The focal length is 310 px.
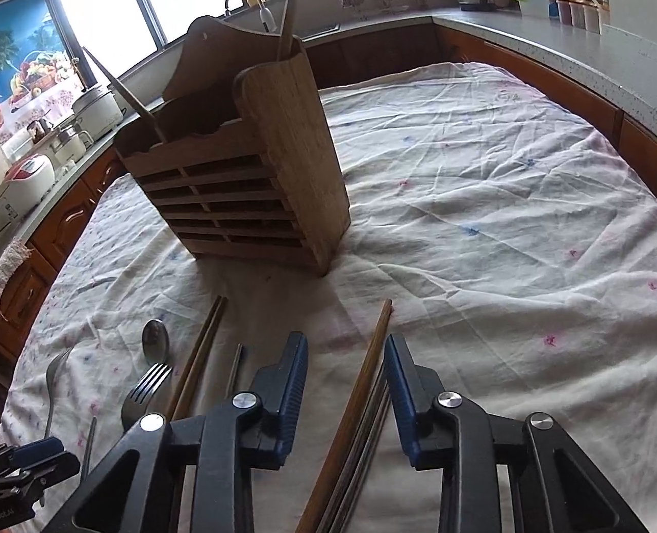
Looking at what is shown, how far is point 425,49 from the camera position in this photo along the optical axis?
900 millimetres

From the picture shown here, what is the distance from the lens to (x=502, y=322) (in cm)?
14.8

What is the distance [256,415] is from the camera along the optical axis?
0.254 ft

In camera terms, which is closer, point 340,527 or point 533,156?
point 340,527

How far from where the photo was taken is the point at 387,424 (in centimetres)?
13.6

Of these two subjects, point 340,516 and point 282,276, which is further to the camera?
point 282,276

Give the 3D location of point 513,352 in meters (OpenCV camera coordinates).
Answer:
(0.093, 0.044, 0.135)

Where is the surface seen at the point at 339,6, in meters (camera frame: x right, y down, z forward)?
(0.036, -1.284, 1.162)

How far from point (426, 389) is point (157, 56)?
2.102m

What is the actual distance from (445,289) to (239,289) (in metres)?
0.145

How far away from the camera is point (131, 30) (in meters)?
1.309

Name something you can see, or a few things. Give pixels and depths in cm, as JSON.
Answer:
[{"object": "wooden utensil holder", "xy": [245, 186], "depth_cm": 17.3}, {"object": "table", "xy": [515, 227], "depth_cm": 18.5}, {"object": "brown wooden chopstick", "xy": [362, 384], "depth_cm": 15.3}]

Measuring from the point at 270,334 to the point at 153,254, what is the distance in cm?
19.4

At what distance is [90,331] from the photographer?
0.255 metres

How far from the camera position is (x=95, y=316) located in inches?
10.48

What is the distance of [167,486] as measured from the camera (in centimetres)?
5.4

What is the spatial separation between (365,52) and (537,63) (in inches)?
29.97

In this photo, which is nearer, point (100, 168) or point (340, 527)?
point (340, 527)
